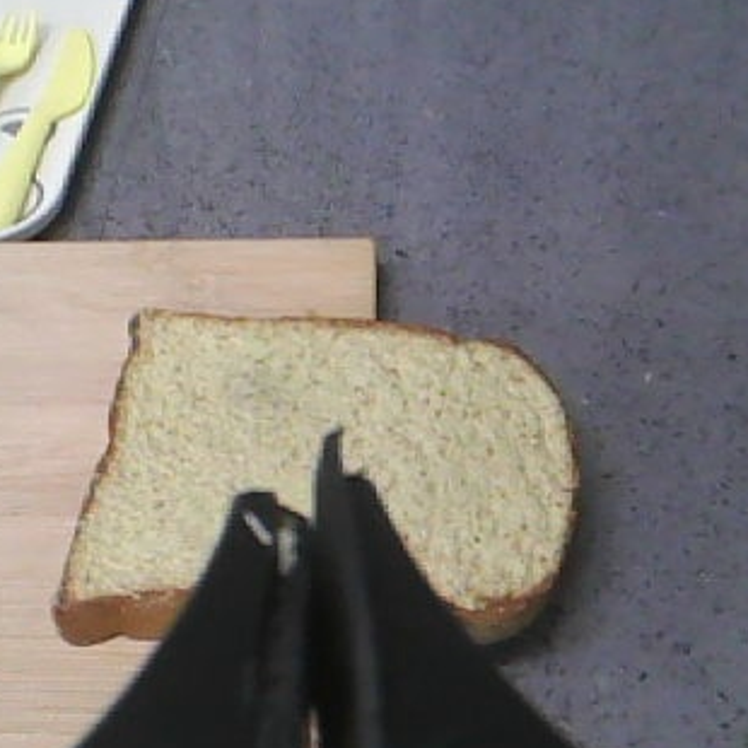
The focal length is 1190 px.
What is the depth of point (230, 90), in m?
0.565
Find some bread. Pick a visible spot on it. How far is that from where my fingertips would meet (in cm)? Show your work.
Where the fingertips would meet: pixel (314, 577), depth ≈ 11.7 cm
Bread: pixel (225, 411), depth ≈ 36.7 cm
Forward = object depth - fingertip depth = 36.7 - 11.7 = 25.0 cm
Right of the fingertips ≈ -2.1 cm
Down from the fingertips ≈ 1.7 cm
Distance = sqrt(forward^2 + right^2 + down^2) = sqrt(25.0^2 + (-2.1)^2 + 1.7^2) = 25.1 cm
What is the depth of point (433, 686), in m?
0.078
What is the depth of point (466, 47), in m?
0.582
